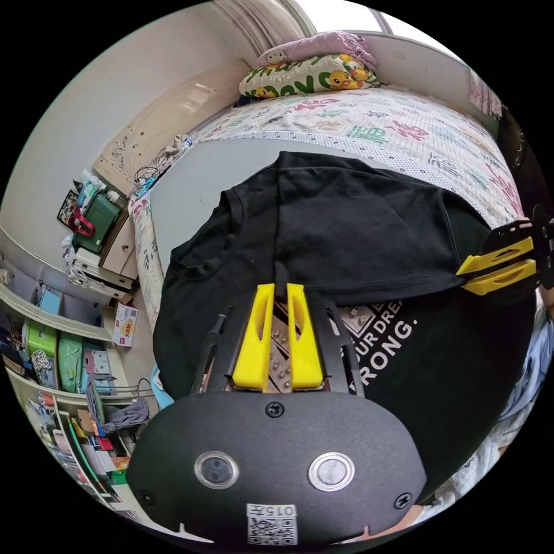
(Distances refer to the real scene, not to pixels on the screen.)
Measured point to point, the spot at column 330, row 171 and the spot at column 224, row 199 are twenty-five centimetres apart.
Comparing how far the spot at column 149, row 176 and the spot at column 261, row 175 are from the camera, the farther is the spot at column 149, row 176.
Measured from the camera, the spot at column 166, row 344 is thirty-one centimetres away.
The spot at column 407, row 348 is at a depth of fifteen centimetres.
